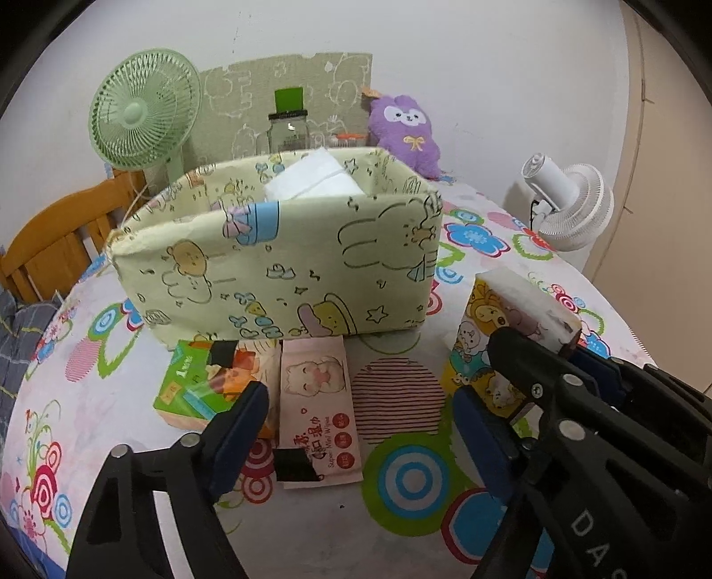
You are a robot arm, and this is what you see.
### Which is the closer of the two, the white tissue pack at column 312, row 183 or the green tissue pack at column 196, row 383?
The green tissue pack.

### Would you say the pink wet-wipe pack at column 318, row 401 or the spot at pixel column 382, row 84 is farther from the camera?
The spot at pixel column 382, row 84.

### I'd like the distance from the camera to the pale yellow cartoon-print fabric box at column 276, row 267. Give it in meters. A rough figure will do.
About 0.13 m.

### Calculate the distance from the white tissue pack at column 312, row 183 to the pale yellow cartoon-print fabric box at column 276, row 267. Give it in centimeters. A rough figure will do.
About 10 cm.

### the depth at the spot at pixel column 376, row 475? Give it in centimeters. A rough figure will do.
About 12 cm.

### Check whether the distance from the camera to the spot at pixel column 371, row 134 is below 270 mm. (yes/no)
No.

